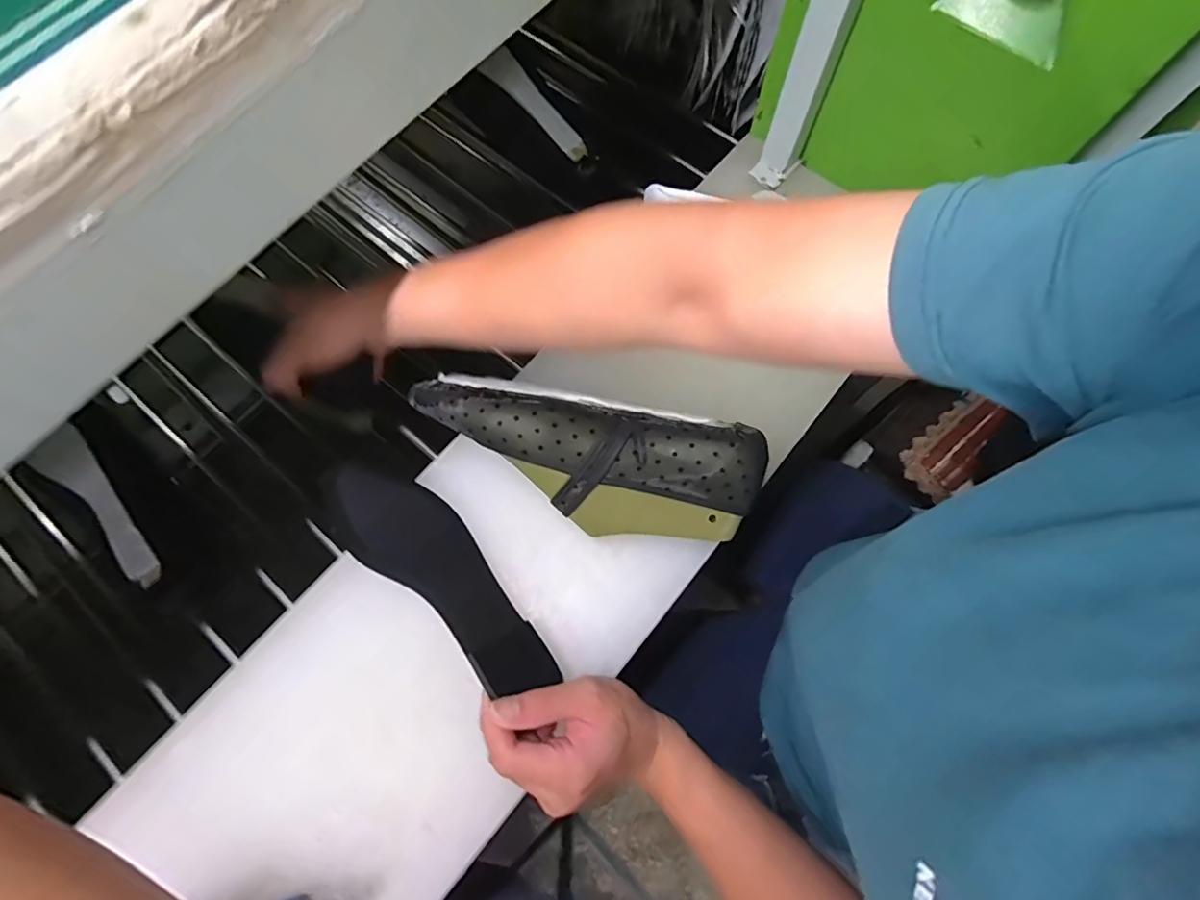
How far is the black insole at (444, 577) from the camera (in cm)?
42.7
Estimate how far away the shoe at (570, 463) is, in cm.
44.1
